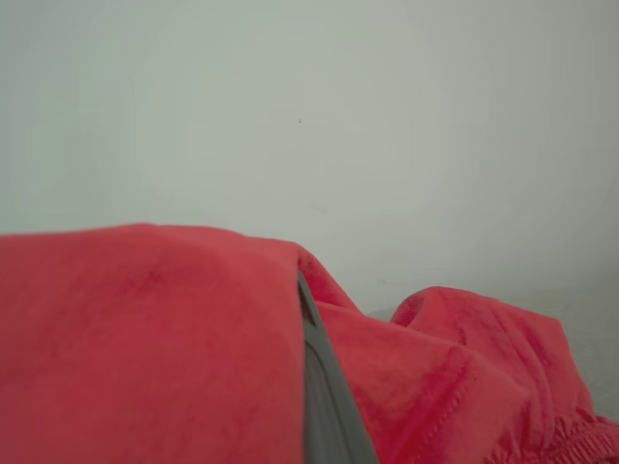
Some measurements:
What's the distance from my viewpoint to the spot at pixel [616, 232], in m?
Somewhere near 0.699m.
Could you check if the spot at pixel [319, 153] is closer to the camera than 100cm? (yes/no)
Yes
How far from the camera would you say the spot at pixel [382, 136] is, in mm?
Depth: 597mm.
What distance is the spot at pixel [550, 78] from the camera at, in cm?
Estimated at 58.7cm.
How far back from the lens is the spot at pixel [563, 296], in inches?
The spot at pixel [563, 296] sits about 15.7in away.
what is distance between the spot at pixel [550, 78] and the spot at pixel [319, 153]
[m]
About 0.425m apart.
